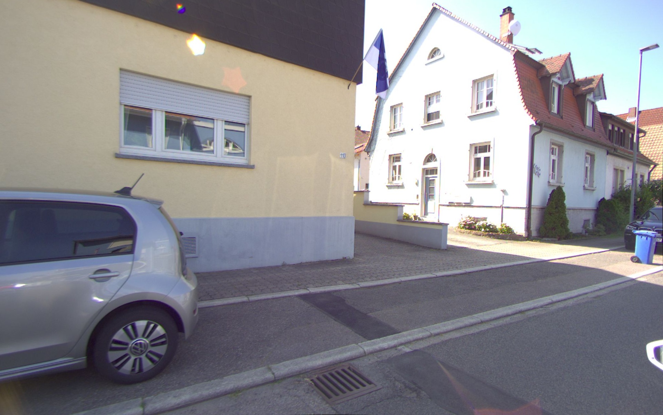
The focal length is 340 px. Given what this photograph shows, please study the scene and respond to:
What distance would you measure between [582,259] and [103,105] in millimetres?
11924

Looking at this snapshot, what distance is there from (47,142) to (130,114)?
5.26m

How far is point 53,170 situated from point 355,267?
5.42 metres

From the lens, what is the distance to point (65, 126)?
5064 mm

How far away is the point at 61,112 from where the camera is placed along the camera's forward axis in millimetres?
5011

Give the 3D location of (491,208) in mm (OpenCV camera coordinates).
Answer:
(6885, -68, 14895)

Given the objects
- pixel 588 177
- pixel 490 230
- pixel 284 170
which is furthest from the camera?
pixel 588 177

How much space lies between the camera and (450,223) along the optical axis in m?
16.6

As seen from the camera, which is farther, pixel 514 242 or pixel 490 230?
pixel 490 230

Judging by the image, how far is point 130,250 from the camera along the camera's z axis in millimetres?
2707

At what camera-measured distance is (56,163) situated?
503 centimetres

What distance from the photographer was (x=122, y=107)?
597cm

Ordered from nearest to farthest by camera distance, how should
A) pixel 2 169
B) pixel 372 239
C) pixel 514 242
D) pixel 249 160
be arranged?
pixel 2 169, pixel 249 160, pixel 372 239, pixel 514 242

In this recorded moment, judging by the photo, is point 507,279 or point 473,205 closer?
point 507,279

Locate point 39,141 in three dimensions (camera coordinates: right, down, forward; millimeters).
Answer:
(-4240, -945, 4893)

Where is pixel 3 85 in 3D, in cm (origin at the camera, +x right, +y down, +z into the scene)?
(-453, -164, 466)

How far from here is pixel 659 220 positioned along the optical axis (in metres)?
12.1

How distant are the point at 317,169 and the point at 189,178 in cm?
276

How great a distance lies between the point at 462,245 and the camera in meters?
11.3

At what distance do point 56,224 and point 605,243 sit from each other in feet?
54.1

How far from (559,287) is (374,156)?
15.9 m

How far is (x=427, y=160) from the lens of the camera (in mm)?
18148

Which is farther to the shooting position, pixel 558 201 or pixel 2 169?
pixel 558 201
